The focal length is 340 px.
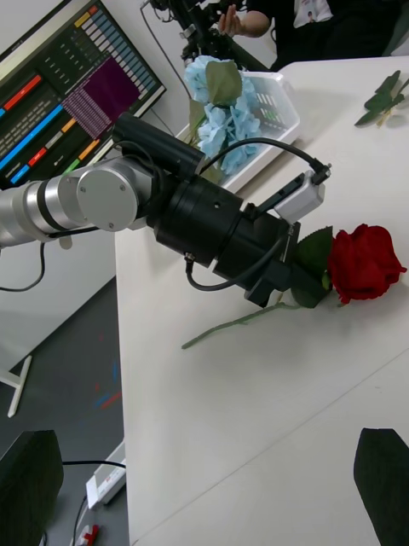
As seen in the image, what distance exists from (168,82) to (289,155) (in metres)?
1.766

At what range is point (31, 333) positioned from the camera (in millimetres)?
2883

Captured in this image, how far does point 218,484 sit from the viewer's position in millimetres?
335

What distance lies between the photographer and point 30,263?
2.541 metres

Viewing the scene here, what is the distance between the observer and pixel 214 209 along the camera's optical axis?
342mm

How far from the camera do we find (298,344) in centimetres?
37.4

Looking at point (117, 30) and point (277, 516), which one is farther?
point (117, 30)

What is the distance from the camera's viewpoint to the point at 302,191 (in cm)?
30.6

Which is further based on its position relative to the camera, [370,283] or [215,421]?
[215,421]

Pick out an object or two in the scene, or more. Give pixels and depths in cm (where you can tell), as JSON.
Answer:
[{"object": "monitor", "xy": [72, 81], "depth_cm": 174.5}, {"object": "cable", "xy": [95, 461]}]

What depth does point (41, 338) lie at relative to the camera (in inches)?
115.47

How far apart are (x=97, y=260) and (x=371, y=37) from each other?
7.215ft

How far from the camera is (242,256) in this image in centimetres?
34.3

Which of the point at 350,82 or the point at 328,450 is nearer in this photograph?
the point at 328,450

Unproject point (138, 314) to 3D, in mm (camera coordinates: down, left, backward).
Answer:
(78, 120, -652)

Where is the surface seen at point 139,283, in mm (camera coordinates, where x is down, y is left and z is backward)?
(21, 132, -730)

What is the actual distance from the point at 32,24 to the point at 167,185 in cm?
209.5

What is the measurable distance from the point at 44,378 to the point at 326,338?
2.673m
